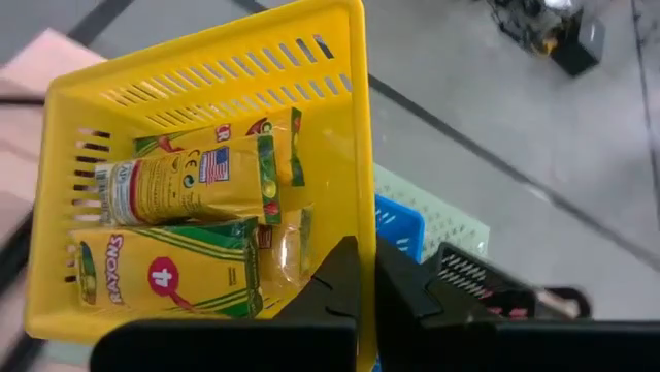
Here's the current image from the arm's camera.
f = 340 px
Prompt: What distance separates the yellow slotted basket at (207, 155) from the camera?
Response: About 0.15 metres.

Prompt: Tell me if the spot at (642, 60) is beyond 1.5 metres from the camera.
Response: Yes.

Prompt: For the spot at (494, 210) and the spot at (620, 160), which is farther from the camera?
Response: The spot at (620, 160).

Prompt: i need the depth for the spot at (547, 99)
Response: About 2.36 metres.

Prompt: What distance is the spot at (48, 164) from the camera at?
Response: About 0.16 metres.

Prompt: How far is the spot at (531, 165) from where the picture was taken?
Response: About 2.04 metres.

